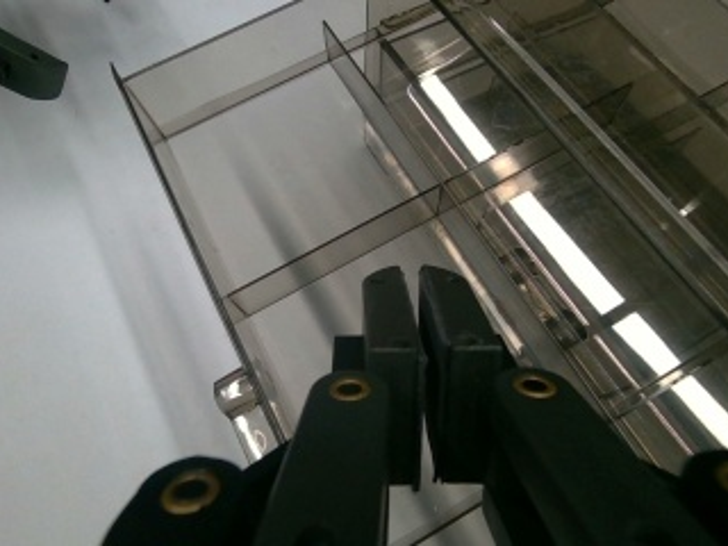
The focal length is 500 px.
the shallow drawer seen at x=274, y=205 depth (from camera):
9.2 in
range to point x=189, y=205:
9.2 in
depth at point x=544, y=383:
2.8 in
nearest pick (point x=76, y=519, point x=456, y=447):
point x=456, y=447
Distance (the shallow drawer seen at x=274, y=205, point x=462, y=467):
7.0 in
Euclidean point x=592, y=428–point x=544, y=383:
0.4 in
